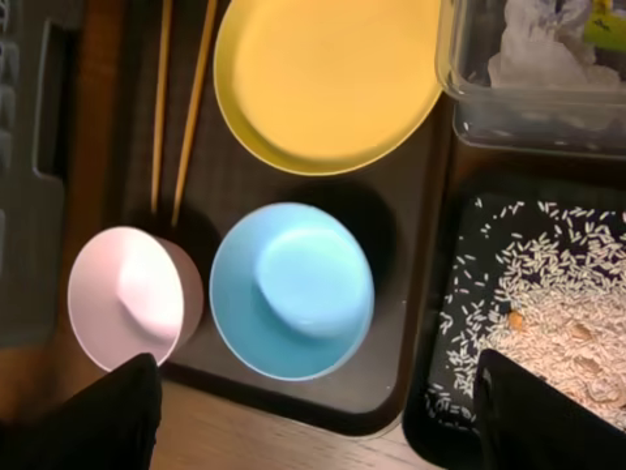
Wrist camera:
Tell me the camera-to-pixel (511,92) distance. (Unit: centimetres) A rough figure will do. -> 20 cm
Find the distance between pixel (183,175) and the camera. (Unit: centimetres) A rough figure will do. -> 37 cm
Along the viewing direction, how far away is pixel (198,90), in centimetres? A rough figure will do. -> 36 cm
